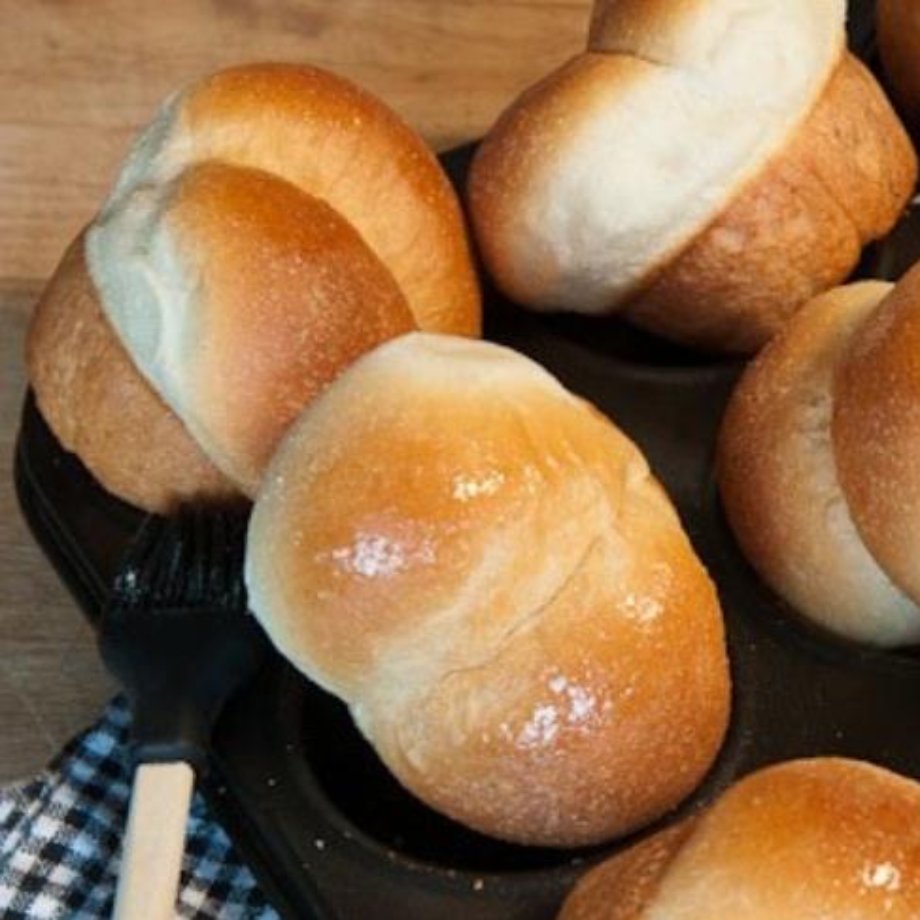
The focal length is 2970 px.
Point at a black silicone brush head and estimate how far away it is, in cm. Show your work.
Location: (182, 628)
Edges: (167, 758), (195, 505)
Apparent size = √((195 - 167)² + (758 - 505)²) = 255 px
Real size ≈ 4.1 cm
Depth = focal length · real size / apparent size = 2970 · 4.1 / 255 = 47.8 cm
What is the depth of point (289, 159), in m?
0.500
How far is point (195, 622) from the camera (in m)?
0.474
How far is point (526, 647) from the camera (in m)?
0.443
